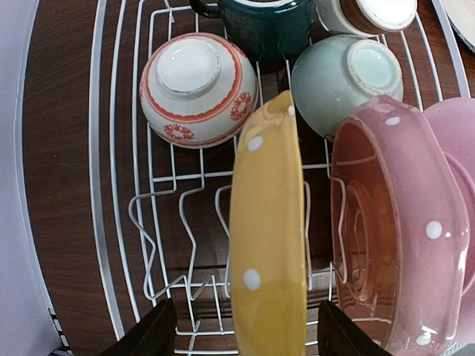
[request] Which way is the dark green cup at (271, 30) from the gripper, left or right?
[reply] right
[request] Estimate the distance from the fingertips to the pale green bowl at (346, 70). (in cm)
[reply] 18.2 cm
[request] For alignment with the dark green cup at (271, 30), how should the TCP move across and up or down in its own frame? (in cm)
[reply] right: 1.9 cm; up: 12.8 cm
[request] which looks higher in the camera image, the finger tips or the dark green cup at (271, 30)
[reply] the dark green cup at (271, 30)
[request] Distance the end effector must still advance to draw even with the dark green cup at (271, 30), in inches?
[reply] 5.6 in
